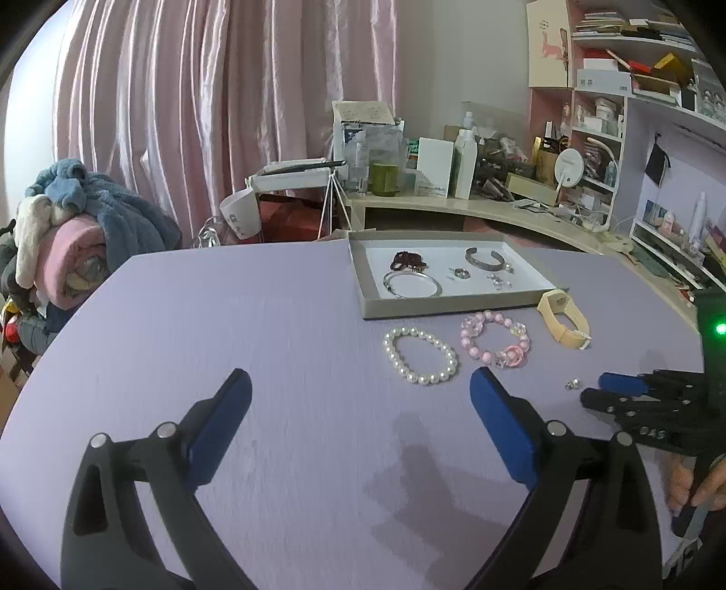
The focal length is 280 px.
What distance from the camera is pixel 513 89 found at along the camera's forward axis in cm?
88.1

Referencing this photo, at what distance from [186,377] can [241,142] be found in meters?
0.955

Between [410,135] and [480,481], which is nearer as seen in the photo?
[480,481]

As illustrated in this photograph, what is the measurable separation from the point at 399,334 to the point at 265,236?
1.883ft

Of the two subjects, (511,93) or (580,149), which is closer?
(580,149)

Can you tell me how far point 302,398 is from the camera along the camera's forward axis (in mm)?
211

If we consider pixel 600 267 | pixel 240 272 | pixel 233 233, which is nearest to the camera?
pixel 240 272

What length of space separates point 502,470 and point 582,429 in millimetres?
96

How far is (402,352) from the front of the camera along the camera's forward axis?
25.9 centimetres

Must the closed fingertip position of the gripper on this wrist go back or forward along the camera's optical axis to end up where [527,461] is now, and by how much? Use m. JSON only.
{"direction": "back", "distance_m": 0.070}

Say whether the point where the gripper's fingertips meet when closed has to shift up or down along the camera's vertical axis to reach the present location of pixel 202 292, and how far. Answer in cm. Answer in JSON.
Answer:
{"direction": "up", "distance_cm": 3.9}

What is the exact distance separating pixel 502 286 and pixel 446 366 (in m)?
0.189

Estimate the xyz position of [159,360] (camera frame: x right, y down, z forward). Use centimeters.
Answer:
(-20.9, 6.6, 22.8)

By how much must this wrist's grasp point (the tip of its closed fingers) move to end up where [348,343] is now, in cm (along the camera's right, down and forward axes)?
(-1.3, 1.0, 13.6)

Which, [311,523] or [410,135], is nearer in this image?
[311,523]

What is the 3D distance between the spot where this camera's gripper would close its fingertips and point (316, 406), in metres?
0.097

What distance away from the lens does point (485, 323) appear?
295 millimetres

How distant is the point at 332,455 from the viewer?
0.170m

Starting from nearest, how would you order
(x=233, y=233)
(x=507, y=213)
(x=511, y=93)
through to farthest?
(x=233, y=233), (x=507, y=213), (x=511, y=93)

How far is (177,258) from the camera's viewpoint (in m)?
0.417

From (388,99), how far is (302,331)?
3.203ft

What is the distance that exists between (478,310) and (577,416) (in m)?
0.173

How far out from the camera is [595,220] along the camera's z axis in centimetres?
73.7

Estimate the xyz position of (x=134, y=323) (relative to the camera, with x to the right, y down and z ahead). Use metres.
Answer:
(-0.292, 0.035, 0.269)

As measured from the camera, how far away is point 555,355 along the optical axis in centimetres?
24.8

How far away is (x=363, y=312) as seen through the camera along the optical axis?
0.956 ft

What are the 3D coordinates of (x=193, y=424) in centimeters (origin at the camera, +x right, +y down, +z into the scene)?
(-5.2, 3.9, 6.7)
